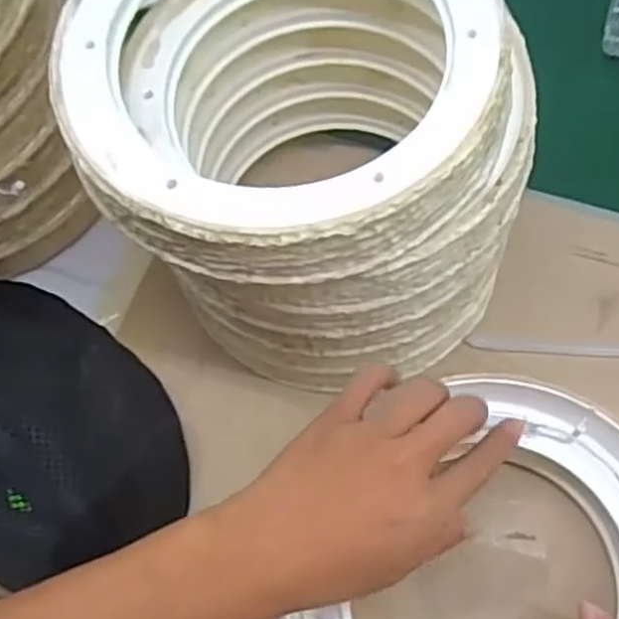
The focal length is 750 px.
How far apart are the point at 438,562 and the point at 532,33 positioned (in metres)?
0.687

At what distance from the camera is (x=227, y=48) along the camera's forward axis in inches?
17.57

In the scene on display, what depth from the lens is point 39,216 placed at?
50.1cm

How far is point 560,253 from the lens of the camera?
50.1 cm

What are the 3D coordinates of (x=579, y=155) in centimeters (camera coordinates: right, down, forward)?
(33.5, -18.9, 91.3)

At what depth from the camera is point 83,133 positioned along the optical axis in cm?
34.4

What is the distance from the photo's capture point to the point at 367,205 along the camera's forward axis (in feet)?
1.038

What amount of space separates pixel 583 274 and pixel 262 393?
0.228 meters

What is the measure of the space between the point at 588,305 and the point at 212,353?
9.86 inches

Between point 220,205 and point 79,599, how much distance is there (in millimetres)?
172

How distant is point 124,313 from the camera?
52.0cm

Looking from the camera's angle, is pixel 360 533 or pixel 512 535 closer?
pixel 360 533

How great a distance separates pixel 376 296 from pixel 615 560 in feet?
0.706

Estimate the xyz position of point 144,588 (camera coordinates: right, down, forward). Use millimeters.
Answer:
(-67, 116, 311)

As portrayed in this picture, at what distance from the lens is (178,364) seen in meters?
0.493

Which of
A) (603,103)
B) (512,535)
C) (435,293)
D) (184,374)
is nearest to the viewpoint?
(435,293)

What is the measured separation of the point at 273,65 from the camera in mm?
475

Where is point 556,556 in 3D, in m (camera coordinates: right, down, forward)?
(0.146, 0.146, 0.422)

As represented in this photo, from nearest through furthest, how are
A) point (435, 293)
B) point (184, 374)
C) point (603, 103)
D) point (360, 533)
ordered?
point (360, 533) → point (435, 293) → point (184, 374) → point (603, 103)

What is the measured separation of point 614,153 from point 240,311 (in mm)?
655

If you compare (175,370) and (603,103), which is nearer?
(175,370)

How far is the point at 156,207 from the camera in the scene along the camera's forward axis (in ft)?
1.052
